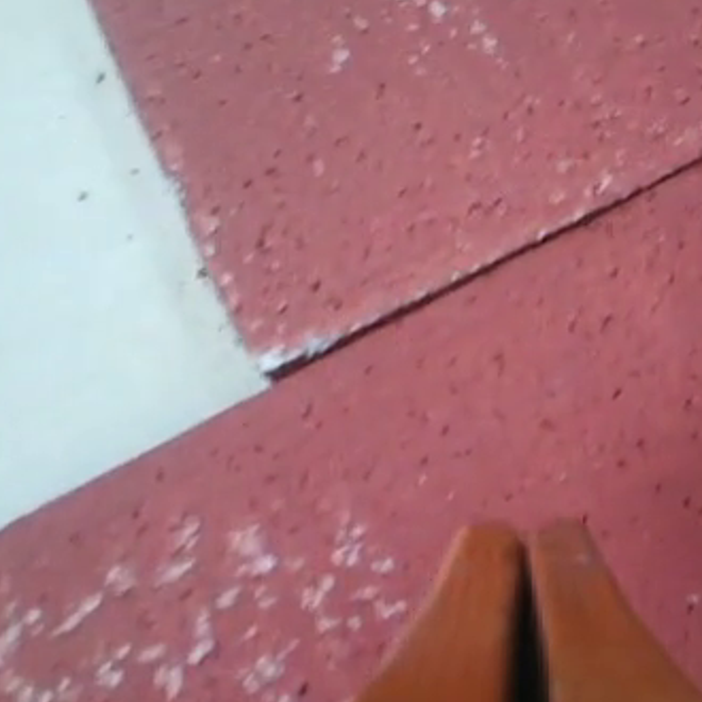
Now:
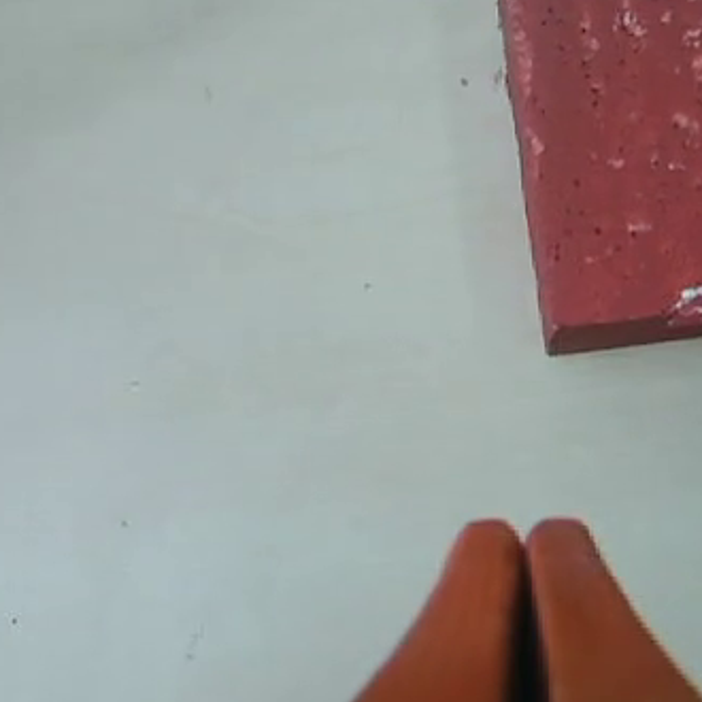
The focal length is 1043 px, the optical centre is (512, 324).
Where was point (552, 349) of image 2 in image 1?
out of view
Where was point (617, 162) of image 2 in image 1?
out of view
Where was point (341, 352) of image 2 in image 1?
out of view
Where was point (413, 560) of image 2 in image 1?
out of view
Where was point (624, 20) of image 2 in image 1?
out of view
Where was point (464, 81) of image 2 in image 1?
out of view
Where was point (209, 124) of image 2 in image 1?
out of view
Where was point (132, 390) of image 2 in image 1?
out of view
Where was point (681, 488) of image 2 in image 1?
out of view
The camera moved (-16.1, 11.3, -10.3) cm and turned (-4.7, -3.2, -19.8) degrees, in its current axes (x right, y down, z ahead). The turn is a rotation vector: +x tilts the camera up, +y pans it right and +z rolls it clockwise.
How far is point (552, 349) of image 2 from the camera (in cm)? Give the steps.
In image 1: out of view, so can't triangulate
Depth ≈ 31.4 cm
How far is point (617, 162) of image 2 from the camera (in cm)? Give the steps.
In image 1: out of view, so can't triangulate
Depth ≈ 28.6 cm
